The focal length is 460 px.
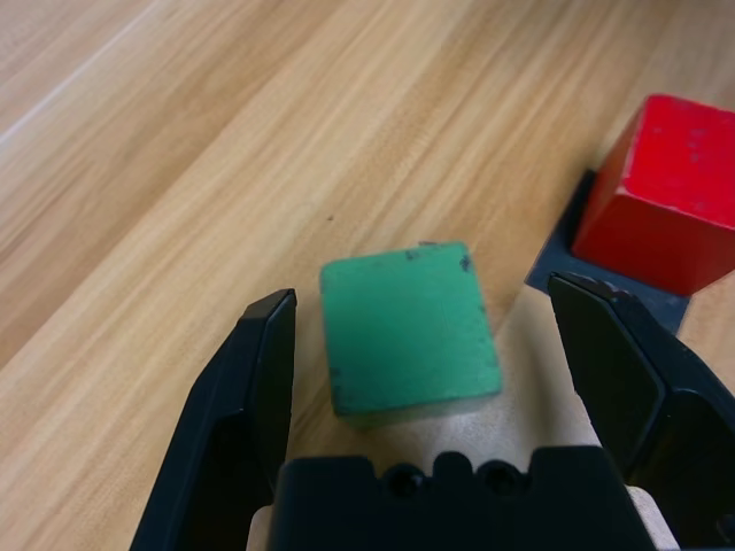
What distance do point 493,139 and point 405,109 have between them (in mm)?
38

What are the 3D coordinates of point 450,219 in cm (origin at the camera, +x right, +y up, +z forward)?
(3.0, 2.1, 16.9)

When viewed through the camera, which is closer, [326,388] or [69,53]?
[326,388]

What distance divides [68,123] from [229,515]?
0.623 feet

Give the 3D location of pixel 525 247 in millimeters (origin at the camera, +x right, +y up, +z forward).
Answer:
(57, 11, 164)

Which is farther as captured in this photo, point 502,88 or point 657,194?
point 502,88

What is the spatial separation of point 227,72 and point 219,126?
0.100 feet

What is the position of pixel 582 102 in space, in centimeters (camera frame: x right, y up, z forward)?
(8.8, 7.2, 18.6)

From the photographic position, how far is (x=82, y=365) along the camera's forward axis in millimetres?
151

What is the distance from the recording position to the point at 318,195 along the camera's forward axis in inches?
6.89

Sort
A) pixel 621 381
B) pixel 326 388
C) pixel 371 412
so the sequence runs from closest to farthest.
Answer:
pixel 621 381
pixel 371 412
pixel 326 388

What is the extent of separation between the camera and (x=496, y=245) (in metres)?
0.165

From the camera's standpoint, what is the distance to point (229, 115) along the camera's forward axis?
0.192 meters

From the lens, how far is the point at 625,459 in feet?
0.290

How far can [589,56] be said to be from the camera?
194 mm

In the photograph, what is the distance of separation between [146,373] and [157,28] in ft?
0.546

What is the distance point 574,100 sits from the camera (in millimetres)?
187

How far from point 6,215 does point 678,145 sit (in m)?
0.237

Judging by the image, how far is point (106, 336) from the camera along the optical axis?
15.5 centimetres

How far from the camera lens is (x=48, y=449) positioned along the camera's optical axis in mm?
140

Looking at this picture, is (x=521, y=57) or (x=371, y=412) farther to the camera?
(x=521, y=57)

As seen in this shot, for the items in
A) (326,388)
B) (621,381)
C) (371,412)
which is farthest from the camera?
(326,388)

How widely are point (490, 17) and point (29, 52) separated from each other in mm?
216
